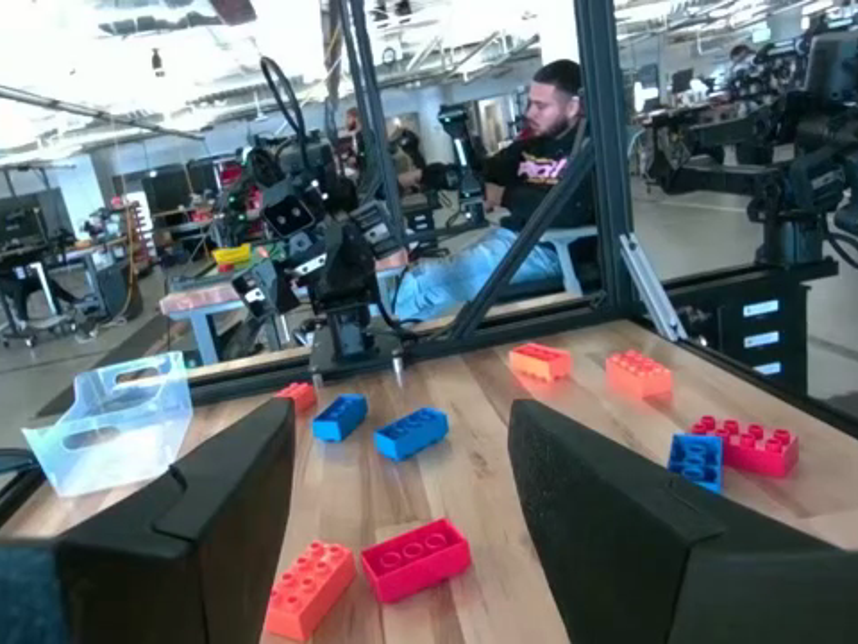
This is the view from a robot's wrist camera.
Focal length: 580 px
(1) To touch the blue block seen at (417, 430) and then the blue brick seen at (696, 449), should the gripper travel to the left or right?
Solution: right
(2) If the wrist rolled 180 degrees so the camera is upside down, would the blue brick seen at (696, 449) show up to the left or right of the red block seen at (420, 557)?
Solution: left
(3) Is the statement 'the blue block seen at (417, 430) is to the right of the gripper, as the camera sees it' false or true?
Solution: true
